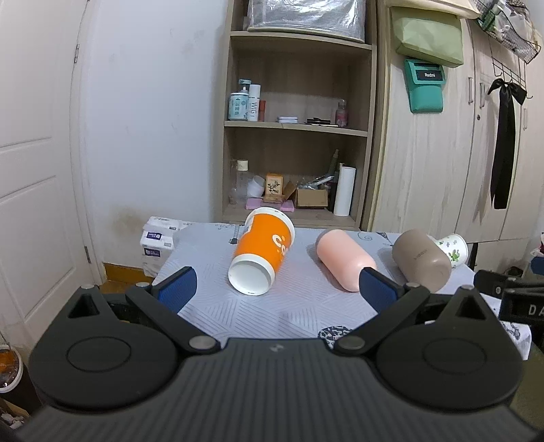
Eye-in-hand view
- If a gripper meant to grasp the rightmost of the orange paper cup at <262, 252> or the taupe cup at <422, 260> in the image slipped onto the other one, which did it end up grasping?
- The orange paper cup
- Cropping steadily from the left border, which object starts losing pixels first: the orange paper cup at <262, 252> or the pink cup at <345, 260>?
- The orange paper cup
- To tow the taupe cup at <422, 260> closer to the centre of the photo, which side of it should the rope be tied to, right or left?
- Left
